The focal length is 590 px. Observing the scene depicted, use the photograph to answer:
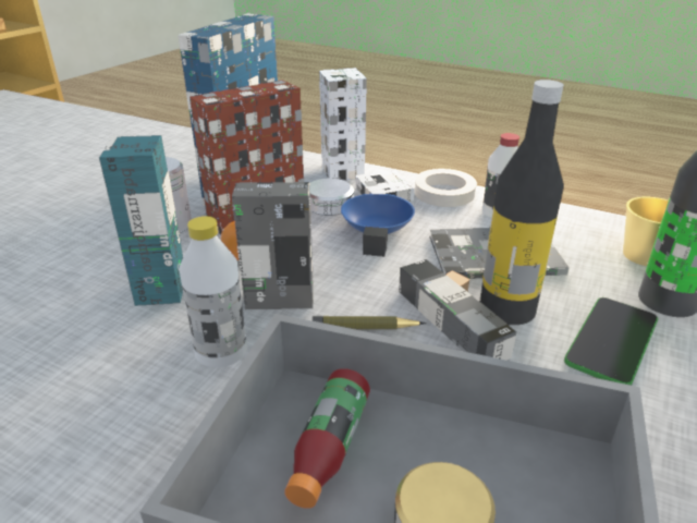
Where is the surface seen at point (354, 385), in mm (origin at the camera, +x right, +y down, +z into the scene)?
(6, 127, 605)

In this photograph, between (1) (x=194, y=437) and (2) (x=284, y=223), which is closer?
(1) (x=194, y=437)

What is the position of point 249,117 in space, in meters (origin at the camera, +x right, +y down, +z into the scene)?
(-0.149, -0.218, 0.888)

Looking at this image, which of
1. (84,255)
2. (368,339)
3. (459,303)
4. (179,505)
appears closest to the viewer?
(179,505)

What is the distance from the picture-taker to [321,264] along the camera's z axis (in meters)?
0.884

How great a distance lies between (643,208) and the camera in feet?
2.968

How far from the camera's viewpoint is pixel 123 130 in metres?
1.365

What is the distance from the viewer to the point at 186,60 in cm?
90.3

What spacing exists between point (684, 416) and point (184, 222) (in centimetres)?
74.4

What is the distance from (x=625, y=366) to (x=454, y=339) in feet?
0.650

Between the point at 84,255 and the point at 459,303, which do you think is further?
the point at 84,255

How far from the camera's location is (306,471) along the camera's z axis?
1.719 feet

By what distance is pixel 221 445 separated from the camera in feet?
1.811

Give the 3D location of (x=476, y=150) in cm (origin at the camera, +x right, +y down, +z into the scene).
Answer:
(62.4, -53.9, 286.2)

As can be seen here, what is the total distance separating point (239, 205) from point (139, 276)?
0.179 m

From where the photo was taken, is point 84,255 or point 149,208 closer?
point 149,208

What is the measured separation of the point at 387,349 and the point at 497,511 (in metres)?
0.187

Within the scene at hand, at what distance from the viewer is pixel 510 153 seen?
95.3 centimetres

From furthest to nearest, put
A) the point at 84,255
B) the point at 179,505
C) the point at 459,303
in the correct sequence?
the point at 84,255 → the point at 459,303 → the point at 179,505

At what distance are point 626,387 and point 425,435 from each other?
0.661 ft

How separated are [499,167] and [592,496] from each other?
0.557 m

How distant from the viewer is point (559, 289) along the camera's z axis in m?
0.830

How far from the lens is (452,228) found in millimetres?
978
